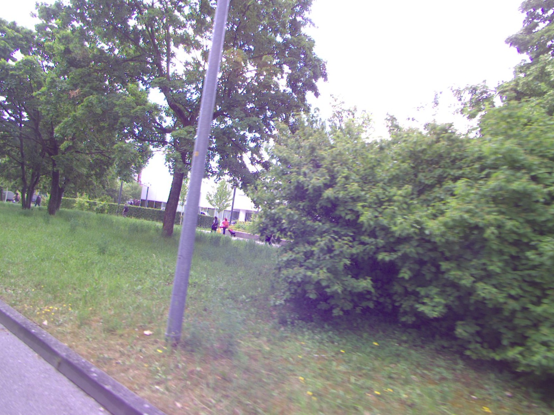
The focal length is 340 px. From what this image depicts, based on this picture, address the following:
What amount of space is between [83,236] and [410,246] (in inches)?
376

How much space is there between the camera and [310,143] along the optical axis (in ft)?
20.6

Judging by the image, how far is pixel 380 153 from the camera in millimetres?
5053

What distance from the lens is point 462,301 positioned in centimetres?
414

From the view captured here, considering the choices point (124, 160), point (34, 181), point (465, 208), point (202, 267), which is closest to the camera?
point (465, 208)

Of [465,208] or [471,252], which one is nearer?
[465,208]

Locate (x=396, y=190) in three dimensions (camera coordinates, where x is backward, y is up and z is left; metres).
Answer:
(-4.62, 0.22, -1.60)

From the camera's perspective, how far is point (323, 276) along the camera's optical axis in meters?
4.58

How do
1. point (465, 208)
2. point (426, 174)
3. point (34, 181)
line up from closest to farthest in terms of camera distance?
point (465, 208) → point (426, 174) → point (34, 181)

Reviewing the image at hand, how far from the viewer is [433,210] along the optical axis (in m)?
4.70

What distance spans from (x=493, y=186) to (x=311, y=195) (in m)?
2.39

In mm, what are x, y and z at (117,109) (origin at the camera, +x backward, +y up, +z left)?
(-9932, 2733, 4623)

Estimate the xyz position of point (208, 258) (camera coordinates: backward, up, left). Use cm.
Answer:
(-1004, -144, 204)

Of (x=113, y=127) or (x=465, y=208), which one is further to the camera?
(x=113, y=127)

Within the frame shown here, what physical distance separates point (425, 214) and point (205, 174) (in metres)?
2.84

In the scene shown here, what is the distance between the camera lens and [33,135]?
21931mm

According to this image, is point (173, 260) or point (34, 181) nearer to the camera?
point (173, 260)

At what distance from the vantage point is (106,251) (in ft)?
24.8

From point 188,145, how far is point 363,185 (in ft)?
20.6

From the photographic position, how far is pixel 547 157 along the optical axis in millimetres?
4211

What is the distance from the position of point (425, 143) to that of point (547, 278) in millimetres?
2322

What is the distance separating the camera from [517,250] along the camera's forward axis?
3.81m

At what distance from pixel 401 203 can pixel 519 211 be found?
1272mm
